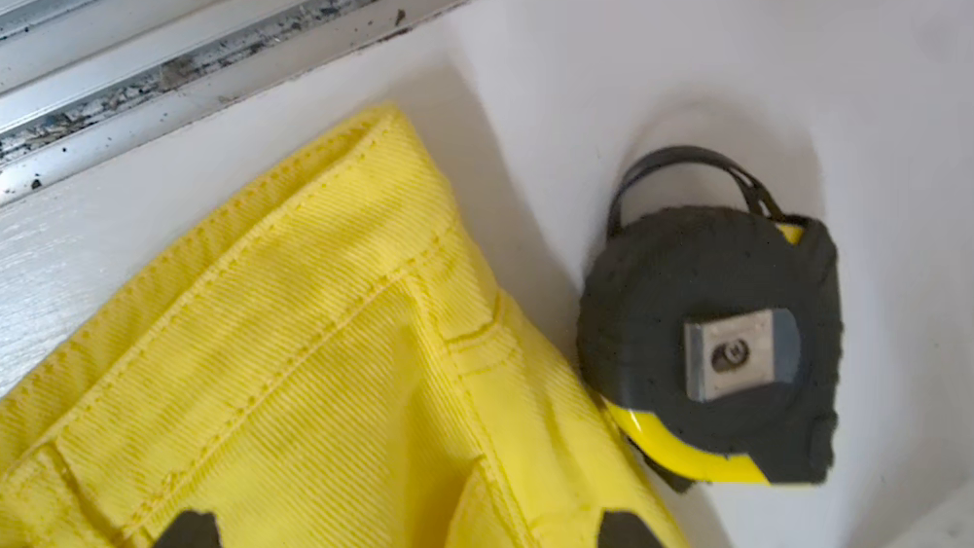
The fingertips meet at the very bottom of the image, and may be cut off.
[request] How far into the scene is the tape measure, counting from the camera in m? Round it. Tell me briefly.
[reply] Roughly 0.17 m.
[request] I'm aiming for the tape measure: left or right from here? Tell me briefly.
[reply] It's right for the tape measure.
